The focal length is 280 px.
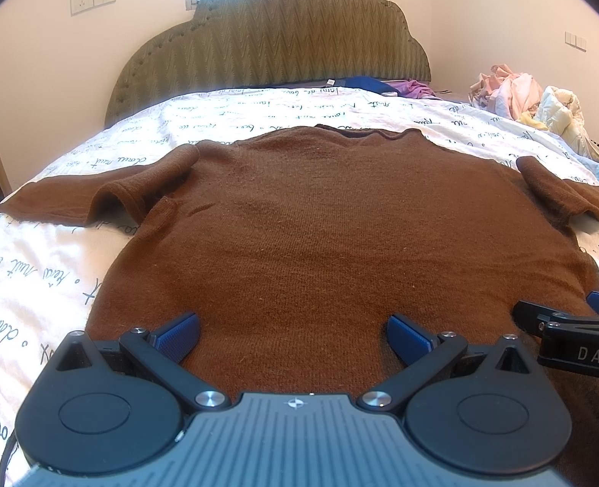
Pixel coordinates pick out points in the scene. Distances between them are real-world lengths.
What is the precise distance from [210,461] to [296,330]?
95 mm

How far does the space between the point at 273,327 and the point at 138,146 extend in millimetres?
348

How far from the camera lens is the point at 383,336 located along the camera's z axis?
13.0cm

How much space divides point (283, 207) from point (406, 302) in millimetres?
117

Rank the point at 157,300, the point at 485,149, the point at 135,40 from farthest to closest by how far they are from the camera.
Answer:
1. the point at 135,40
2. the point at 485,149
3. the point at 157,300

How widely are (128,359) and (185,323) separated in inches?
1.58

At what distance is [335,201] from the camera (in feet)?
0.74

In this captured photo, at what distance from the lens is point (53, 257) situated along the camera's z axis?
17.0cm

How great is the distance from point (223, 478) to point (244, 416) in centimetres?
1.7

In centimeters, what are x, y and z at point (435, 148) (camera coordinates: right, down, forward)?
(18.8, -13.2, 34.7)

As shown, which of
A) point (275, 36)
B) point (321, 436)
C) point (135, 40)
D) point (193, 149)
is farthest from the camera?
point (275, 36)

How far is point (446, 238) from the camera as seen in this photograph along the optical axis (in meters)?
0.19

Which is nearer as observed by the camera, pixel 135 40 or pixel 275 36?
pixel 135 40

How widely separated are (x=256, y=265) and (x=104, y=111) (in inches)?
38.72

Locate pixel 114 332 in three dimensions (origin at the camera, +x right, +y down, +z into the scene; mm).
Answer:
(-97, 46, 120)

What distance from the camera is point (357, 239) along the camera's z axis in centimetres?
18.8

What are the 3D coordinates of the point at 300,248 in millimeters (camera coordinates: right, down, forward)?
(0, 3, 180)

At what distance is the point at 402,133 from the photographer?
14.56 inches

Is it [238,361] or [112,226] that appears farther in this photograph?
[112,226]

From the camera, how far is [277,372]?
115 mm

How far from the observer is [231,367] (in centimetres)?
11.6

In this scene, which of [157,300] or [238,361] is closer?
[238,361]

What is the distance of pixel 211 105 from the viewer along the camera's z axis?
0.50m
